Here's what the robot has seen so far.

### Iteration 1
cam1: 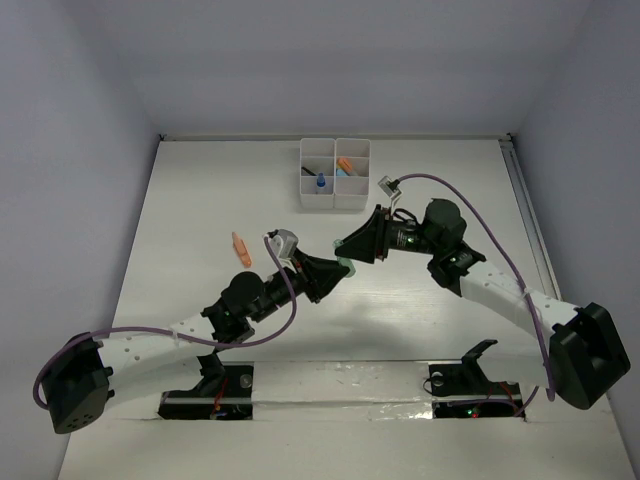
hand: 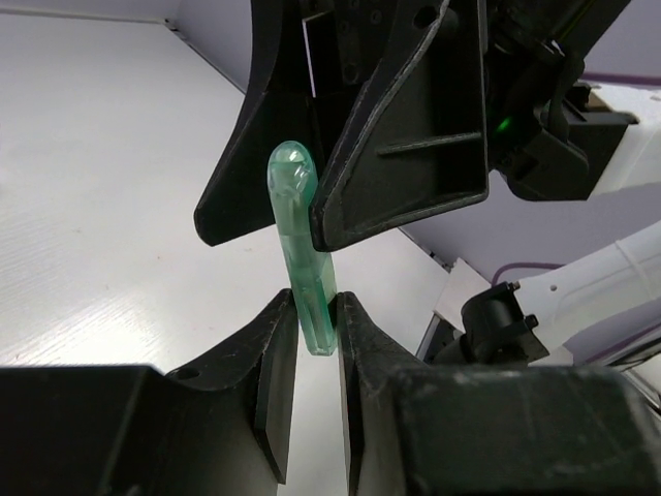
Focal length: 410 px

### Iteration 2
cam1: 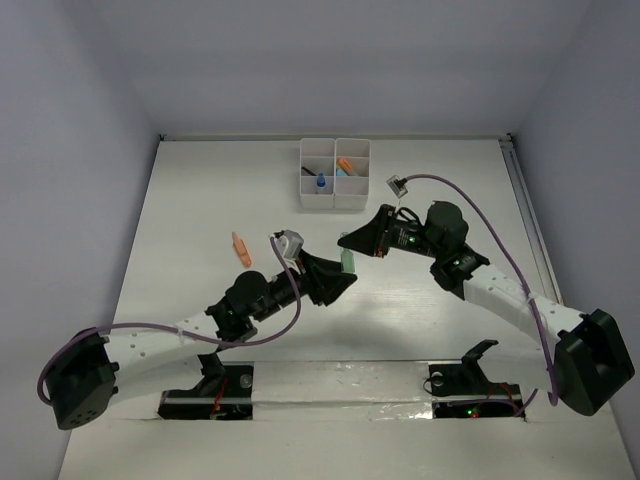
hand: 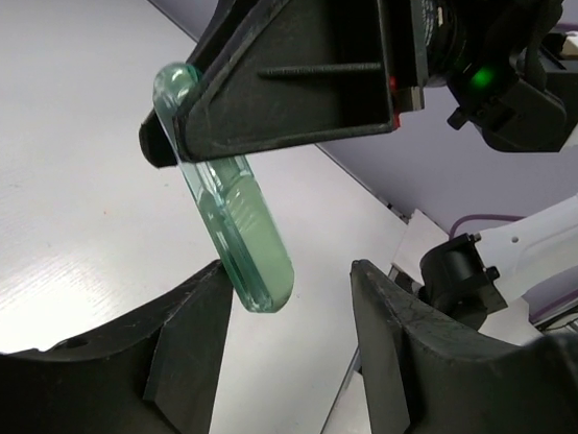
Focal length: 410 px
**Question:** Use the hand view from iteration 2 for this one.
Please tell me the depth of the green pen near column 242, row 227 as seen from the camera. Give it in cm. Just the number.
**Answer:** 13.0

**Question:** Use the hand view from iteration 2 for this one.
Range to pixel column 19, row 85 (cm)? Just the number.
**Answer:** 44.1

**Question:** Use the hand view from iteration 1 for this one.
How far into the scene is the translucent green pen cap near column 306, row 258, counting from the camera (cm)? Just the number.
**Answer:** 12.0

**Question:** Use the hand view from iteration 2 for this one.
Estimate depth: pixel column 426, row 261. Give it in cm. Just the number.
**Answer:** 44.3

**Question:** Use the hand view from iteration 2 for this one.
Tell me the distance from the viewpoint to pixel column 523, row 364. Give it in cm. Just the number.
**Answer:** 3.5

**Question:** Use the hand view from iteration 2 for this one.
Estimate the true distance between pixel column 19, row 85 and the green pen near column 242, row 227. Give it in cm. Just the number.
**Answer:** 43.6

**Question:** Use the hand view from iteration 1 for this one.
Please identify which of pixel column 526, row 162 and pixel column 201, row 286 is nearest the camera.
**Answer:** pixel column 526, row 162

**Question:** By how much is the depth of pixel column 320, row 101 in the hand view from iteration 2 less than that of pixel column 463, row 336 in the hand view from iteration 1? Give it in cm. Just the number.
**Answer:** 32.3

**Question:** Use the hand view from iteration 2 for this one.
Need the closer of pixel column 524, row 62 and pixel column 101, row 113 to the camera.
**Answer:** pixel column 524, row 62

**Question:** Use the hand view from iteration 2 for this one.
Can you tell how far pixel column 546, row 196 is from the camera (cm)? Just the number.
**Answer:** 63.5

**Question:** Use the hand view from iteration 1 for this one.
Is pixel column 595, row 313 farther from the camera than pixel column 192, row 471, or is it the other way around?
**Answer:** pixel column 595, row 313

